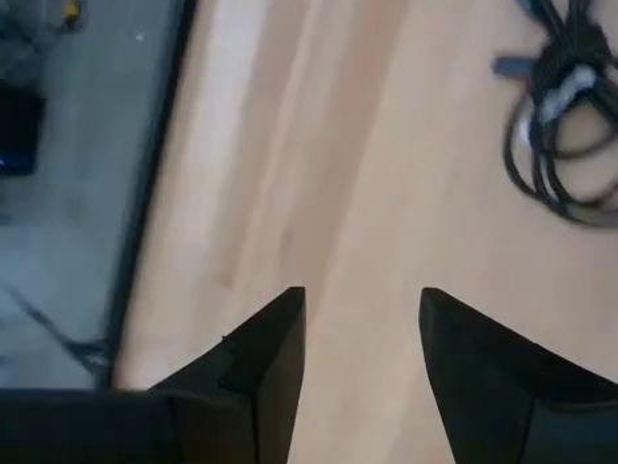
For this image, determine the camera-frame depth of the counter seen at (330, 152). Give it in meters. 0.353 meters
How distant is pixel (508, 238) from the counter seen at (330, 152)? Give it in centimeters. 15.2 centimeters
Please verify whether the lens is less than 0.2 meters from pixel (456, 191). No
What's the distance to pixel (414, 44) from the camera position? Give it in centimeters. 31.4 centimeters
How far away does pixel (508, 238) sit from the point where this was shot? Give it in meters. 0.275 meters
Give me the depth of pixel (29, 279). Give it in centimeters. 214.3 centimeters
